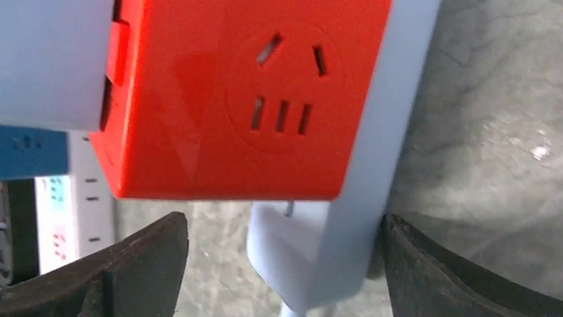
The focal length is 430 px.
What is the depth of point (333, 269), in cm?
13.8
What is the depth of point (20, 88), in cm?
8.9
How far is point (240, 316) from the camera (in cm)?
21.7
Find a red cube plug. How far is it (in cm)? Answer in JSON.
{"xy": [251, 23], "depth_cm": 8.7}
